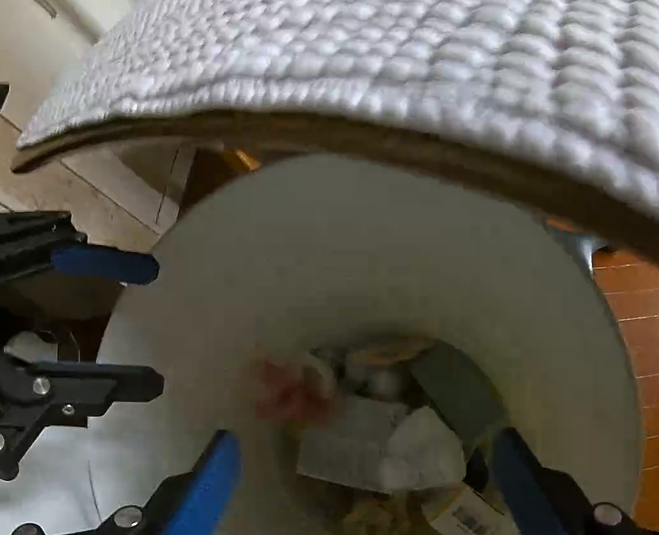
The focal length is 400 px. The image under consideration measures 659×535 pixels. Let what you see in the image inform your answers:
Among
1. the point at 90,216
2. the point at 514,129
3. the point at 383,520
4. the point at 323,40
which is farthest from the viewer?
the point at 90,216

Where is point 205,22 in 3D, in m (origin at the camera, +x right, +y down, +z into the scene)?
(-0.059, -0.117, 0.152)

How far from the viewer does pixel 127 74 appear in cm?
16.5

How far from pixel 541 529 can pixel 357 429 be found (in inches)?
9.12

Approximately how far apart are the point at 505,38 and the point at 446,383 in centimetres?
26.0

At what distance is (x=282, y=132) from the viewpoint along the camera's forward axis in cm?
9.3

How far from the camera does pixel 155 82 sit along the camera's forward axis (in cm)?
13.4

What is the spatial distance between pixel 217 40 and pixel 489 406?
28.1 cm

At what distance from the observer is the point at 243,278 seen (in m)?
0.247

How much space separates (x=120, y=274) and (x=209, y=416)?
0.126 meters

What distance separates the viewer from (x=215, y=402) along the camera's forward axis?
26.5cm

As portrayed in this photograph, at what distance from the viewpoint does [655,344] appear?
0.634m

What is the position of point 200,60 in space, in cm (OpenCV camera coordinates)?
(-4.7, -7.6, 12.3)

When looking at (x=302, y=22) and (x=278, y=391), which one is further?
(x=278, y=391)

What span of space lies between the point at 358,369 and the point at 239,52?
0.255 m

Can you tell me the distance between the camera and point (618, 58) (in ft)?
0.190

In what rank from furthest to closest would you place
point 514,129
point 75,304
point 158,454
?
point 158,454 → point 75,304 → point 514,129

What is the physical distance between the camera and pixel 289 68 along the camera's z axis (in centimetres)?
9.4

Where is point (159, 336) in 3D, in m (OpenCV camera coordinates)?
(-0.108, 0.040, 0.231)

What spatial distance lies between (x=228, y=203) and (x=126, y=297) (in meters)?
0.082

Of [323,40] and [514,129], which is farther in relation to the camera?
[323,40]

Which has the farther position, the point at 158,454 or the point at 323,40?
the point at 158,454

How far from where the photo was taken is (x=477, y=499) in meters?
0.214
